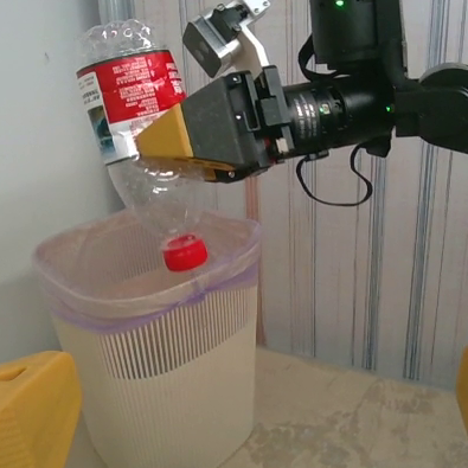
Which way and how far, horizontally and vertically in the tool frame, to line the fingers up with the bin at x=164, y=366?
left by 106 mm, down by 310 mm
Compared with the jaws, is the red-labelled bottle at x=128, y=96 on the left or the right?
left
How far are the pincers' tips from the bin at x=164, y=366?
442 mm
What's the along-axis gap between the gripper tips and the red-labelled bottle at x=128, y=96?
231 mm
